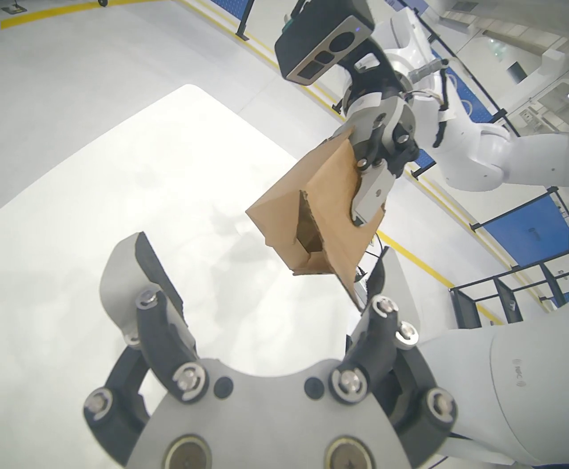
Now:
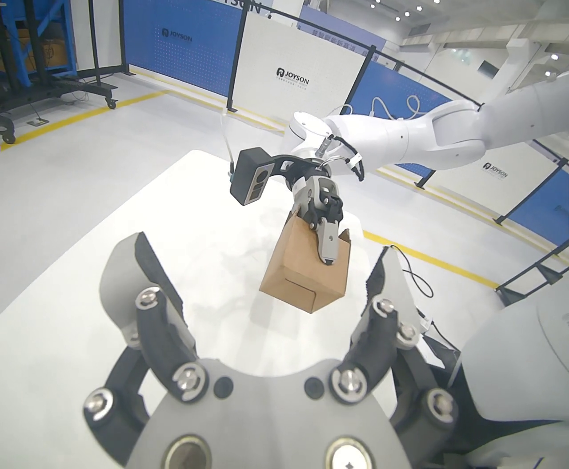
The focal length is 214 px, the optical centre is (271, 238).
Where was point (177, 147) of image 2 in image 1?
[171, 69]
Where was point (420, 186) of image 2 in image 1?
[415, 176]
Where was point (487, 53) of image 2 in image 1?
[522, 55]
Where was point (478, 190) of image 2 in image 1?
[466, 193]
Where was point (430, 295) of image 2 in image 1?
hidden
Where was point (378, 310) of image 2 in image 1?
on the gripper
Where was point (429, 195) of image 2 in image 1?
[420, 187]
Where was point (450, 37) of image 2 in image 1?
[492, 25]
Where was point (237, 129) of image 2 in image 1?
[246, 64]
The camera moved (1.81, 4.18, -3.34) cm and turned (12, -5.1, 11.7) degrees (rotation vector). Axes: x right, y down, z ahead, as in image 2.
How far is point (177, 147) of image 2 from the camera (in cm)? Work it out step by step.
Same point in image 1: (171, 69)
Lens distortion: too large to triangulate
Estimated depth ≈ 181.0 cm
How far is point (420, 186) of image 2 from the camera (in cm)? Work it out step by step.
Same point in image 1: (415, 176)
Lens distortion: small
Without the rotation = (415, 176) rotated by (-12, 5.1, -11.7) degrees = (424, 190)
Parallax in x = 424 - 420 = 4 px, too small to triangulate
Estimated depth ≈ 301.4 cm
